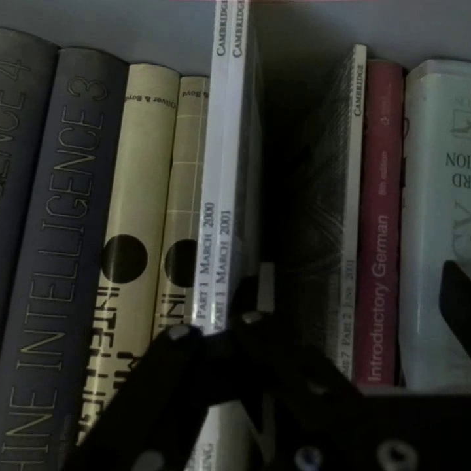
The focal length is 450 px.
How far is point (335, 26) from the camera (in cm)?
18.0
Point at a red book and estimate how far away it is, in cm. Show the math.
Position in the image: (375, 321)
Opposite edges: (359, 222), (399, 223)
Size in pixels = sqrt((399 - 359)**2 + (223 - 222)**2) = 40 px
True size ~ 1.7 cm
Distance from the camera = focal length * true size / size in pixels = 450 * 1.7 / 40 = 19.1 cm
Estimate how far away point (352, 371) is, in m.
0.175
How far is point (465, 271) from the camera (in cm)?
15.0
